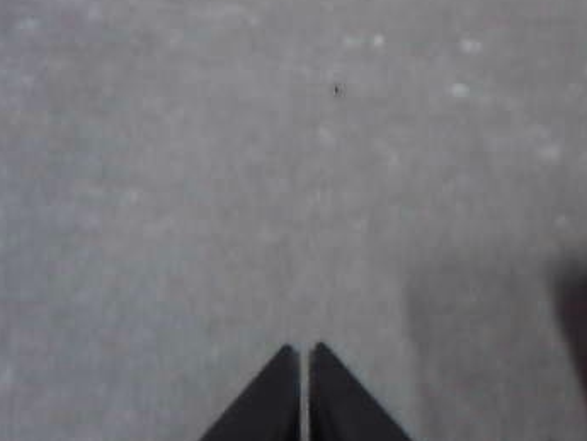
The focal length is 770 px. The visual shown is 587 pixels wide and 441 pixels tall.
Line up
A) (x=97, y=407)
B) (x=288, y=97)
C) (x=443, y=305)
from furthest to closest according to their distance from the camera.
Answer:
(x=288, y=97) > (x=443, y=305) > (x=97, y=407)

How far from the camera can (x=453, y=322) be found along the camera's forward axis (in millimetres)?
316

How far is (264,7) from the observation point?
1.942 feet

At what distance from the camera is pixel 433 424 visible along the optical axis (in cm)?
27.4

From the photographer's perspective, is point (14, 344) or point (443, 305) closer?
point (14, 344)

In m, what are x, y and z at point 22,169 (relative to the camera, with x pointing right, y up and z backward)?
(-0.135, 0.026, -0.390)

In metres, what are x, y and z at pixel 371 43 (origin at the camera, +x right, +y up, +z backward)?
(0.056, 0.126, -0.544)

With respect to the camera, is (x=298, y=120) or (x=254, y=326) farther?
(x=298, y=120)

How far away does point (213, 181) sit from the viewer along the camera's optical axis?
391mm

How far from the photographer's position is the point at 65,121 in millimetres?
430

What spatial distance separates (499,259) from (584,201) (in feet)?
0.246

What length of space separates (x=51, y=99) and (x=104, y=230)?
0.134 metres

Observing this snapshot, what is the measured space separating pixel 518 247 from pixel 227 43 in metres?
0.266

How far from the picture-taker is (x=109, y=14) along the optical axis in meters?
0.562

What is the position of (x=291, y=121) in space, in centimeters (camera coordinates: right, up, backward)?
(-0.1, 5.7, -44.5)

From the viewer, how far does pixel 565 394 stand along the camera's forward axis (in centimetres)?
28.8

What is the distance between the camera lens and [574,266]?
34.9 centimetres

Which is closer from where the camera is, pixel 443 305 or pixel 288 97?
pixel 443 305

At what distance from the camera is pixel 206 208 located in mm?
371

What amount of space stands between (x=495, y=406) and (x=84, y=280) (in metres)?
0.171

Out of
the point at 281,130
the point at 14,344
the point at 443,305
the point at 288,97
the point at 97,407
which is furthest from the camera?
the point at 288,97

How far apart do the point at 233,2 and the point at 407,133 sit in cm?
22.5

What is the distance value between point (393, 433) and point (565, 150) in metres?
0.373
